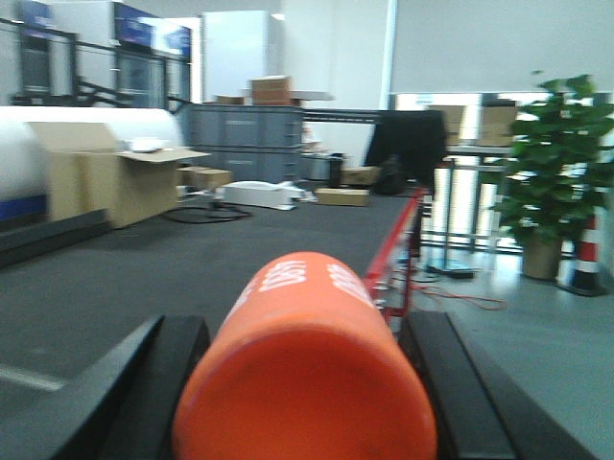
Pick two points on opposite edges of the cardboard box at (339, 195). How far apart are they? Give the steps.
True size ≈ 21.3 cm
Edges: (316, 195), (367, 197)
Apparent size = √((367 - 316)² + (197 - 195)²) = 51 px
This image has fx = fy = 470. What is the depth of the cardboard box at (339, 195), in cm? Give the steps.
Distance from the camera = focal length · true size / apparent size = 470 · 21.3 / 51 = 196.3 cm
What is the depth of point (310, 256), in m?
0.17
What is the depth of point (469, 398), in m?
0.08
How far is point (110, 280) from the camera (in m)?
1.11
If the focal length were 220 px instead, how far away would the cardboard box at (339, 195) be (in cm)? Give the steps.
Distance from the camera = focal length · true size / apparent size = 220 · 21.3 / 51 = 91.9 cm
